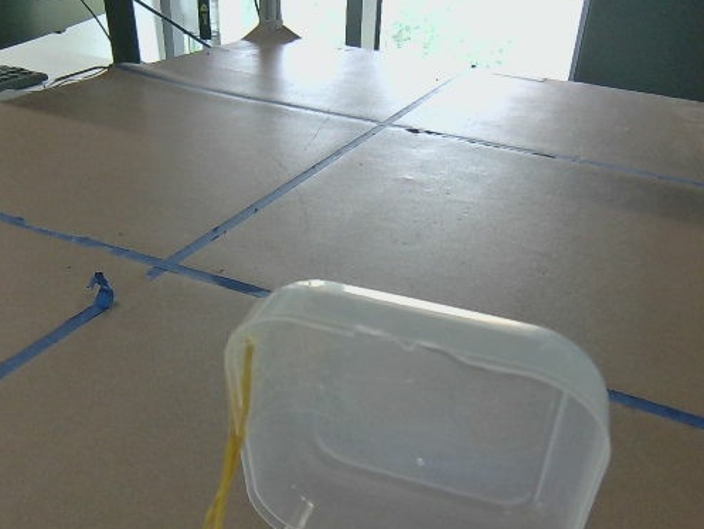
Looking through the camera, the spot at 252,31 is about 121 cm away.
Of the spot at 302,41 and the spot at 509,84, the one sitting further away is the spot at 302,41.
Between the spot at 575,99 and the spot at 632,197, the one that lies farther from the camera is the spot at 575,99.
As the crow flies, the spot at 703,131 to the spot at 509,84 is 30 cm.
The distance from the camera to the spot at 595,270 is 50 cm.
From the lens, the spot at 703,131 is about 85 cm away.
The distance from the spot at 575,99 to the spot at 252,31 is 59 cm.
